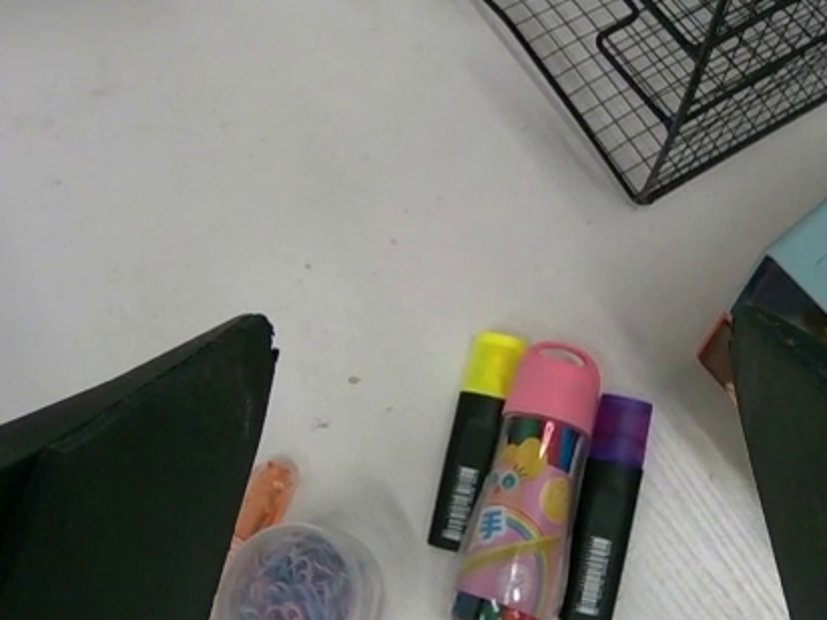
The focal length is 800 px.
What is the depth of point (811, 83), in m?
0.475
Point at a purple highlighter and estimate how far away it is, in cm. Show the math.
Position in the image: (605, 512)
Opposite edges: (578, 507), (634, 518)
Span in the image = sqrt((634 - 578)^2 + (518 - 507)^2) = 57 px
True span: about 2.6 cm
Distance = focal length * true span / span in the image = 800 * 2.6 / 57 = 36.5 cm
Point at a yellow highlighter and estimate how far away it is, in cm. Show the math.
Position in the image: (470, 442)
Opposite edges: (440, 548), (501, 334)
Span in the image = sqrt((501 - 440)^2 + (548 - 334)^2) = 223 px
True span: about 10.5 cm
Distance = focal length * true span / span in the image = 800 * 10.5 / 223 = 37.7 cm
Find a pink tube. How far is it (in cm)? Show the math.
Position in the image: (528, 492)
Opposite edges: (482, 483), (577, 501)
Span in the image = sqrt((577 - 482)^2 + (501 - 483)^2) = 97 px
True span: about 4.3 cm
Distance = focal length * true span / span in the image = 800 * 4.3 / 97 = 35.5 cm
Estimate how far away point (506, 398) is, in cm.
37.8
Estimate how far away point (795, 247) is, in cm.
27.4
